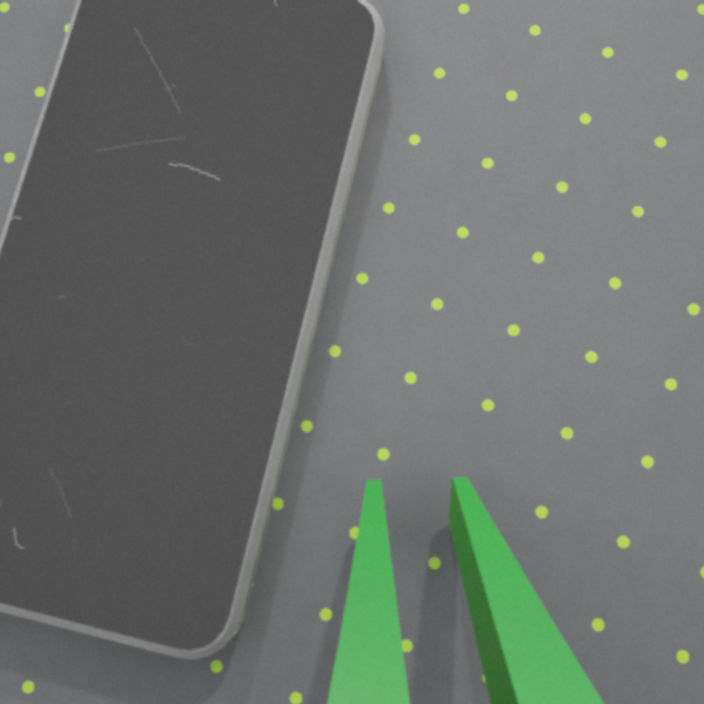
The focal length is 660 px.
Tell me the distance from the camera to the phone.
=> approx. 132 mm
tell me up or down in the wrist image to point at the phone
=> up
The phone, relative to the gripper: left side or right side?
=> left
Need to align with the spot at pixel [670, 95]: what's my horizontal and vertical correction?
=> 59 mm to the right; 66 mm up
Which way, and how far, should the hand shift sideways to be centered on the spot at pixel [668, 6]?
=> 61 mm to the right
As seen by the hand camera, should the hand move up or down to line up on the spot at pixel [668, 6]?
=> up
